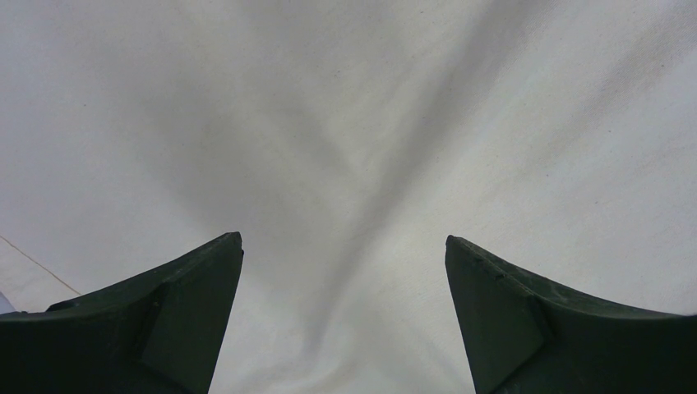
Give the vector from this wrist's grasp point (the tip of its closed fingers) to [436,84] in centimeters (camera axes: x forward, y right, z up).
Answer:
(4.4, 5.0, 8.1)

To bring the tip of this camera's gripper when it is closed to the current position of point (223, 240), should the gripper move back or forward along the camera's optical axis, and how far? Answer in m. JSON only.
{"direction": "back", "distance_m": 0.018}

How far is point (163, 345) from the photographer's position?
87mm

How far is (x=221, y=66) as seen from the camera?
0.658 feet

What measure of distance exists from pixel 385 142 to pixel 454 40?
6.5cm

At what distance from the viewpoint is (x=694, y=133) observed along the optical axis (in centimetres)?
19.2

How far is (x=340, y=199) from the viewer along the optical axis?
0.231 m

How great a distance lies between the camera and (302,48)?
192mm

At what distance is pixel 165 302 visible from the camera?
0.285 feet

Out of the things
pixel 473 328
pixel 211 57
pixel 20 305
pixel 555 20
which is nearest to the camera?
pixel 473 328

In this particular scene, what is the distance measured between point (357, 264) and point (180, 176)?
0.134m

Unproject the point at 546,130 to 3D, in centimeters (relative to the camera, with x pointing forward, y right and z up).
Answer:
(19.9, 11.2, 3.9)

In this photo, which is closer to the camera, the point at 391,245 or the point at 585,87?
the point at 585,87

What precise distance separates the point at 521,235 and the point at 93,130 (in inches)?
11.21

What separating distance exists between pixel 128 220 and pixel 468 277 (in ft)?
0.788

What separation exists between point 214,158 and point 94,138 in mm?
80

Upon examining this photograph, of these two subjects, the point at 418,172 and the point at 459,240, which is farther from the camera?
the point at 418,172

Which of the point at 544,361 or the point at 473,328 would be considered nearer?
the point at 544,361

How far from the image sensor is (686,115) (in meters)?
0.189

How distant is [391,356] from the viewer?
29.0 centimetres

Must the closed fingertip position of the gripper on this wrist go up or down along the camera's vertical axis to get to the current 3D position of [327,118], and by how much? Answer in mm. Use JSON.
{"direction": "up", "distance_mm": 65}

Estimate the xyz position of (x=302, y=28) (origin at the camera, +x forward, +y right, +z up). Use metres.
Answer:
(0.188, -0.024, 0.091)

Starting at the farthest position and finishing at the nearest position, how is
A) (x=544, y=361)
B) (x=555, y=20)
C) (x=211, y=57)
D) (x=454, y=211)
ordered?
(x=454, y=211), (x=211, y=57), (x=555, y=20), (x=544, y=361)

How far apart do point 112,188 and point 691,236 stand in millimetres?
380

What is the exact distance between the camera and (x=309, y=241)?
0.247 metres

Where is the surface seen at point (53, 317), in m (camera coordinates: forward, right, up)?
(0.060, -0.050, -0.020)

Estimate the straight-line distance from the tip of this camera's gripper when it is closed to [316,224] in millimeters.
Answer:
93
